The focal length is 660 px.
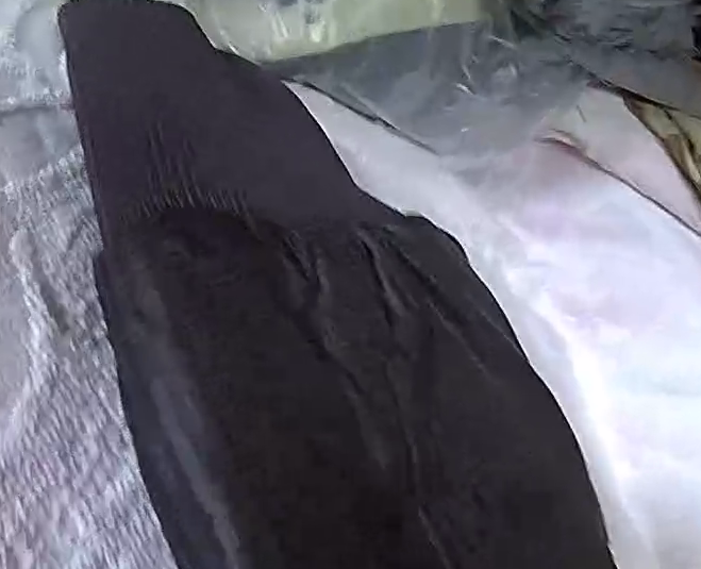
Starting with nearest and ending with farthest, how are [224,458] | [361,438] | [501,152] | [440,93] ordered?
[224,458]
[361,438]
[440,93]
[501,152]

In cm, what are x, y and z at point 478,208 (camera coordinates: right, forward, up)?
(6.3, 32.7, 4.0)

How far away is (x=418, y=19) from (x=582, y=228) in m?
0.171

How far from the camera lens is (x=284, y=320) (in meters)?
0.143

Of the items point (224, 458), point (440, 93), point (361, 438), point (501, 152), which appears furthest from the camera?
point (501, 152)

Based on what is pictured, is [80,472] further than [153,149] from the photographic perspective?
No

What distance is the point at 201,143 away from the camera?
165mm

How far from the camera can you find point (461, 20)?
0.230 metres

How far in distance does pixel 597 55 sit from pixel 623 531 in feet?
0.776

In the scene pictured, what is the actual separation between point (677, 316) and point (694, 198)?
0.236ft

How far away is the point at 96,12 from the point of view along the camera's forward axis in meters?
0.175

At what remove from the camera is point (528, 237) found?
1.146ft

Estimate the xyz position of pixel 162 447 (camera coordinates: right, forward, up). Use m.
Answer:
(-0.036, 0.118, -0.030)

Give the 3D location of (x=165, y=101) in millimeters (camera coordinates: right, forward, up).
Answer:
(-49, 169, 52)

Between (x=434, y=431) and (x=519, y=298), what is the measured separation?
0.639 ft

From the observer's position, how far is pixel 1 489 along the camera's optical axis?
0.103 metres

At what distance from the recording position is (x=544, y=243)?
13.77 inches

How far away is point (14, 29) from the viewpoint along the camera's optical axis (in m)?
0.160

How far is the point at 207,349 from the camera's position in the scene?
0.126m

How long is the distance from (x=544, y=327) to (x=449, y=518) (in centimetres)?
21.7

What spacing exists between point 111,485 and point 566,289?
0.934 ft

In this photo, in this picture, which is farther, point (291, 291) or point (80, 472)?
point (291, 291)

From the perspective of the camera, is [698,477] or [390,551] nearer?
[390,551]
